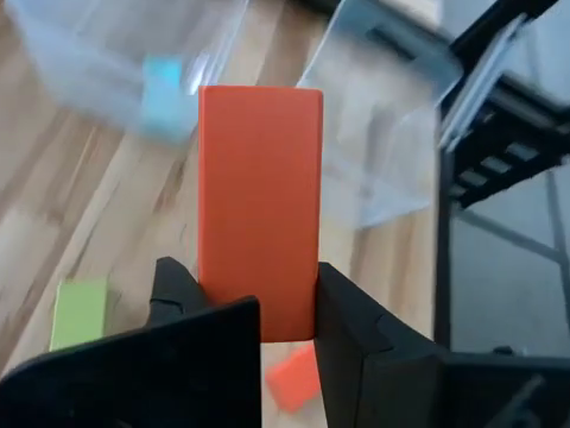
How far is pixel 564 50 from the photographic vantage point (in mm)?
2715

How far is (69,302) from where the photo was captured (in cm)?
23.5

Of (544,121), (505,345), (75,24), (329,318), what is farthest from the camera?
(505,345)

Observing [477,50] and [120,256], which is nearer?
[120,256]

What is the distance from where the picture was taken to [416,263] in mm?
384

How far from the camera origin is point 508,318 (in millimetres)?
1611

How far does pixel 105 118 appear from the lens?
302 millimetres

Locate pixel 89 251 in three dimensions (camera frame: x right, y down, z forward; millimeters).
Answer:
(-138, 26, 265)

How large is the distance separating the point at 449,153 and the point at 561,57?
291.2 cm

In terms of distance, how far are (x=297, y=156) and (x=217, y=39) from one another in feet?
1.136

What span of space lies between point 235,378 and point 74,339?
21.4 cm

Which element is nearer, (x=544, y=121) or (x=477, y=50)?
(x=477, y=50)

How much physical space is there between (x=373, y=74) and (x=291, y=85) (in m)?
0.117

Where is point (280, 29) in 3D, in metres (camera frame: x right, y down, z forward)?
(-0.005, -0.211, 0.439)

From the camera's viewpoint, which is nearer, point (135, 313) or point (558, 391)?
point (558, 391)

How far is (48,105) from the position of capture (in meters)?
0.292

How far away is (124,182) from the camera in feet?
0.966

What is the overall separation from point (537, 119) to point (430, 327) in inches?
14.76

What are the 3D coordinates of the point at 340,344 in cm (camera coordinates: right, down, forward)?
(1.1, 2.6, 7.6)

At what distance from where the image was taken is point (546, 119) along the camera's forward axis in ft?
1.840

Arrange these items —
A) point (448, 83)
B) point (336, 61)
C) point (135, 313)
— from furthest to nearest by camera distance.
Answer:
1. point (336, 61)
2. point (448, 83)
3. point (135, 313)

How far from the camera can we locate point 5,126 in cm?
27.3

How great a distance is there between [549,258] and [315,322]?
2187mm
